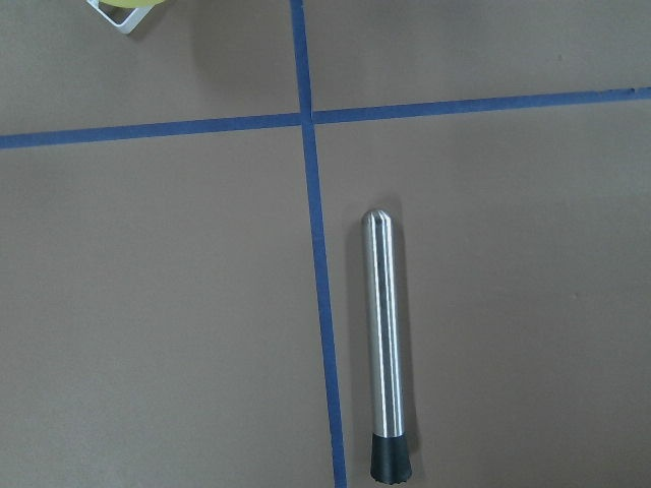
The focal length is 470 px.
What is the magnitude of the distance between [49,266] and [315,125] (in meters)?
0.23

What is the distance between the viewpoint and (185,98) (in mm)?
355

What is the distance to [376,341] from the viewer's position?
0.37 meters

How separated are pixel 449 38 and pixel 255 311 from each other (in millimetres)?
260

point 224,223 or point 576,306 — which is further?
point 576,306

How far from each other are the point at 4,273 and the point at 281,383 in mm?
224

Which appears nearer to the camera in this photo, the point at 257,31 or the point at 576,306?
the point at 257,31

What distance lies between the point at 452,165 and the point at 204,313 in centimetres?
22.5

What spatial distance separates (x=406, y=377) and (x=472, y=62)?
25.4 centimetres

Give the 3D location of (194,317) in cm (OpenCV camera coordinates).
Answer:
(-10.1, 5.5, 36.5)

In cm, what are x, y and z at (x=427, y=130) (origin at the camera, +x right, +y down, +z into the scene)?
(7.9, -9.1, 36.9)

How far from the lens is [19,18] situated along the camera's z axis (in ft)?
1.13

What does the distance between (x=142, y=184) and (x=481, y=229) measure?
0.26 meters

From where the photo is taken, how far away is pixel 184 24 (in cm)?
35.2

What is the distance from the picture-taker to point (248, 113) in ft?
1.18

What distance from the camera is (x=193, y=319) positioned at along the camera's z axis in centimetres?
36.5

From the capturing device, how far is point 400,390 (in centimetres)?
37.2

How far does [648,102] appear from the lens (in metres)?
0.38

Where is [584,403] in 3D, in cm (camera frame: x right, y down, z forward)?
(21.4, 13.0, 39.1)

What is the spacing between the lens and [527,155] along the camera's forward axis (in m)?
0.38

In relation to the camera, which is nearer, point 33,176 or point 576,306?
point 33,176
